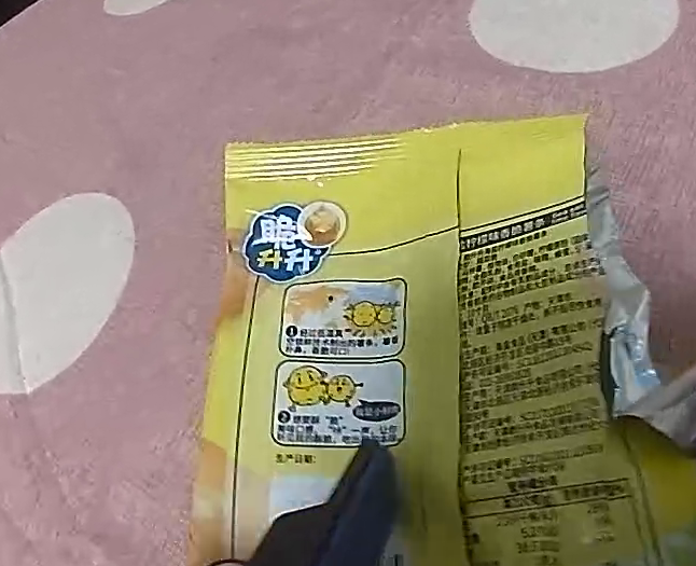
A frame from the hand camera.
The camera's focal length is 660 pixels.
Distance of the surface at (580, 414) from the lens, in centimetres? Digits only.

11.3

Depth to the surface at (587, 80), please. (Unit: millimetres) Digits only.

176

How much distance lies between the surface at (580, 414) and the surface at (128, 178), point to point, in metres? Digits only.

0.158

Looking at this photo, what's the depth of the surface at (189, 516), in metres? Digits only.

0.138

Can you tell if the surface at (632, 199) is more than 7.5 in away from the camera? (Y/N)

N

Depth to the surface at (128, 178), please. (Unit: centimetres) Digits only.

20.6

